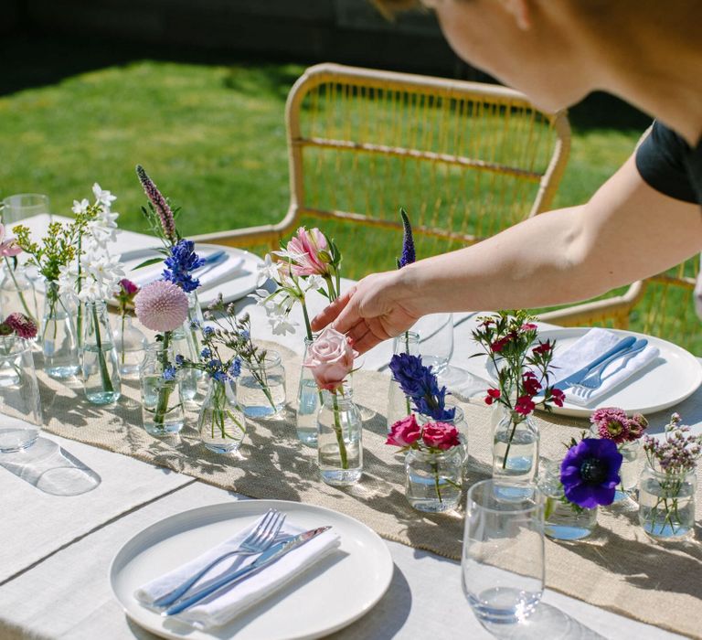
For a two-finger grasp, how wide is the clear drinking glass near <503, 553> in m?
0.07

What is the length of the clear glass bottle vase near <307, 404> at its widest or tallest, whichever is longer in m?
0.13

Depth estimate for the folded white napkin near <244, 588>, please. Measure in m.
1.51

